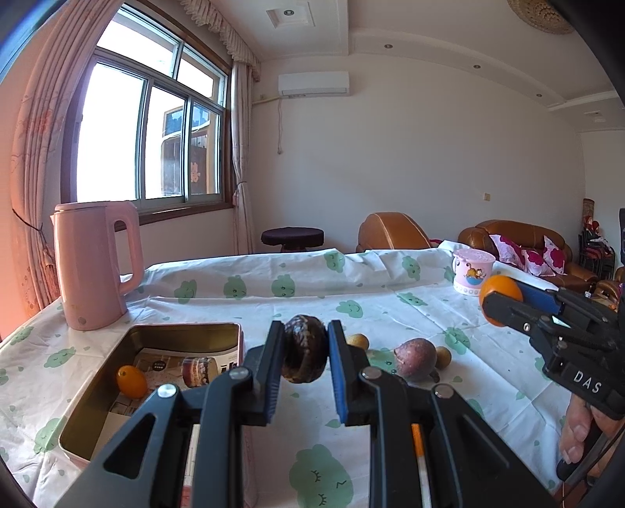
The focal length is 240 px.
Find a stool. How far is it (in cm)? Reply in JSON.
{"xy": [293, 238], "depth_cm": 211.1}
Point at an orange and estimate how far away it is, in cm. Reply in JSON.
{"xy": [131, 380], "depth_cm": 16.7}
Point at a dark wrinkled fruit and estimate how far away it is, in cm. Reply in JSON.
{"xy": [307, 346], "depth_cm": 10.6}
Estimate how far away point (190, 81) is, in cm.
146.3
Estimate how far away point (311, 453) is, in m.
0.15
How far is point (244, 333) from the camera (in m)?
0.32
